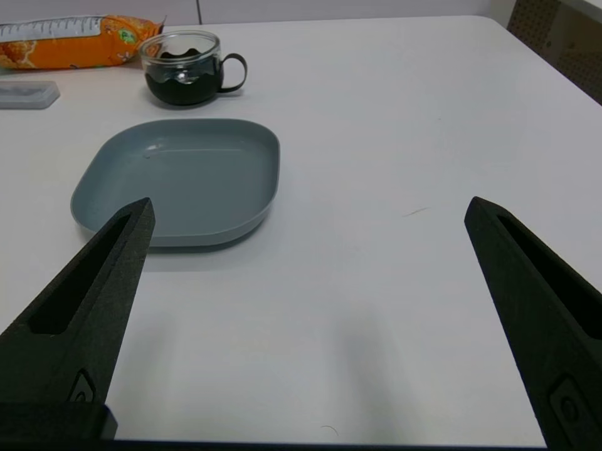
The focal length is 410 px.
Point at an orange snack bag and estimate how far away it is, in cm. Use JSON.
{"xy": [82, 41], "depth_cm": 44.5}
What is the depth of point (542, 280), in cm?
8.2
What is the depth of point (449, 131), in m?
0.341
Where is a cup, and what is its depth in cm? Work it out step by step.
Pixel: (187, 76)
Opposite edges: (146, 77), (237, 54)
Apparent size = √((237 - 146)² + (77 - 54)²) = 94 px
Actual size ≈ 8.6 cm
Distance from the camera = focal length × actual size / apparent size = 410 × 8.6 / 94 = 37.5 cm
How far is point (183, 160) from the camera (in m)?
0.314
